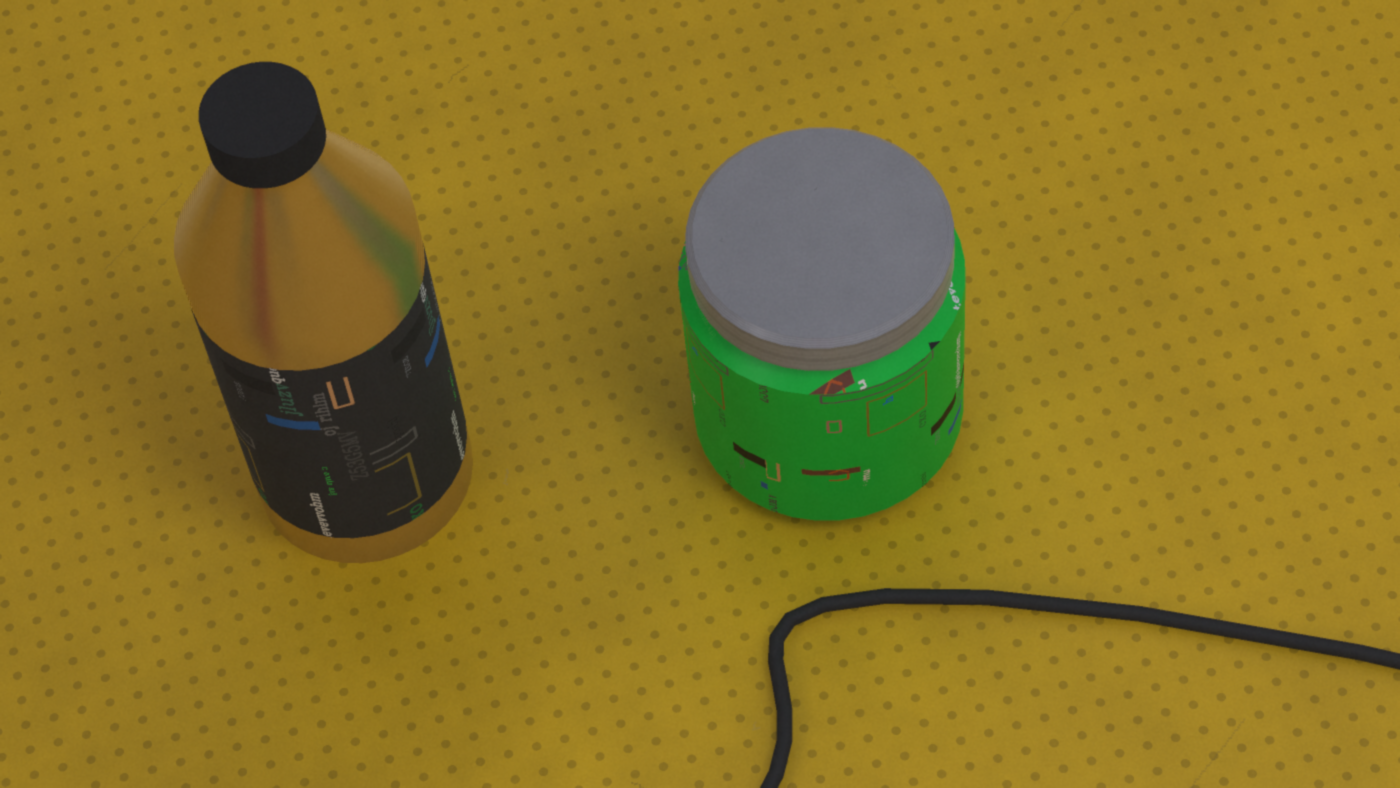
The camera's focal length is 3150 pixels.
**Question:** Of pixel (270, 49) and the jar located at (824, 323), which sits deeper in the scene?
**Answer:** pixel (270, 49)

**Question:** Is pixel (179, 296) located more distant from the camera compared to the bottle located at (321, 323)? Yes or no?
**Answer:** yes

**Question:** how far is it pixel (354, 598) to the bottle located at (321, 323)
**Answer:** approx. 12.5 centimeters

